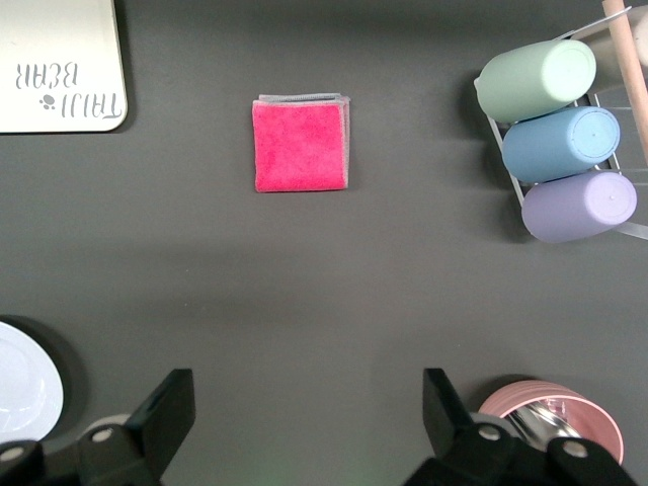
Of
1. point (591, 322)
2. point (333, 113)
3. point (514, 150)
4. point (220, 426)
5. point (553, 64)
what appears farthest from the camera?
point (220, 426)

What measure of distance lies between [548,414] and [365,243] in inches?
13.81

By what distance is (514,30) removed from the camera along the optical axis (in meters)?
0.48

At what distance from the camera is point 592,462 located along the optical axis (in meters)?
0.09

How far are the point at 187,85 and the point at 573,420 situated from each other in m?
0.70

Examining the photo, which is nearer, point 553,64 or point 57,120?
point 553,64

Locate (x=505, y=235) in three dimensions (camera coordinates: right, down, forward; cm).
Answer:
(24.7, -1.3, 54.0)

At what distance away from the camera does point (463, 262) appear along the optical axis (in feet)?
1.81

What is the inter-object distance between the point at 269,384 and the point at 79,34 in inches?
21.36

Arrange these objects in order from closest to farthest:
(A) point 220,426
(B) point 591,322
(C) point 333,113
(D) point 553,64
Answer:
1. (D) point 553,64
2. (C) point 333,113
3. (B) point 591,322
4. (A) point 220,426

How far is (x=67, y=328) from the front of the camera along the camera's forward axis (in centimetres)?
59.0

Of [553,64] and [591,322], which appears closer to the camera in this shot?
[553,64]

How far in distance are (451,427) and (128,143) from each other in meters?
0.54

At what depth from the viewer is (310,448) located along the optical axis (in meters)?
0.63

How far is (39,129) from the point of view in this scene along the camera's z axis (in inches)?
20.23

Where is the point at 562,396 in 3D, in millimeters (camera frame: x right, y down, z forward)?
(302, 195, 498)

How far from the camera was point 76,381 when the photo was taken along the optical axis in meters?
0.61

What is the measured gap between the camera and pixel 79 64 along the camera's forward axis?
496 mm

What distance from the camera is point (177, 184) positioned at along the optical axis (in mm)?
533

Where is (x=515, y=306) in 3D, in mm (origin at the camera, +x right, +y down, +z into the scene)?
(273, 89, 564)

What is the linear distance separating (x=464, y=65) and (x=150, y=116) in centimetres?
41.0

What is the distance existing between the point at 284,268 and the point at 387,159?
207 millimetres

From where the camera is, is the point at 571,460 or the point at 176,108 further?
the point at 176,108
